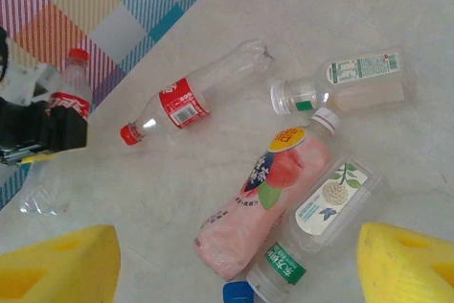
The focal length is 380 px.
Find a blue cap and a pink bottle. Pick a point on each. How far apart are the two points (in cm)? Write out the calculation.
Blue cap: at (238, 294), depth ≈ 35.9 cm
Pink bottle: at (228, 240), depth ≈ 36.8 cm
Difference in the image plane ≈ 5.1 cm
Depth difference = 36.8 - 35.9 = 0.9 cm
Distance = √(difference in the image plane² + depth difference²) = √(5.1² + 0.9²) = 5.2 cm
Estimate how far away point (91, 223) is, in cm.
53.0
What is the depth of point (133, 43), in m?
0.740
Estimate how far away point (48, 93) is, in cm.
49.4
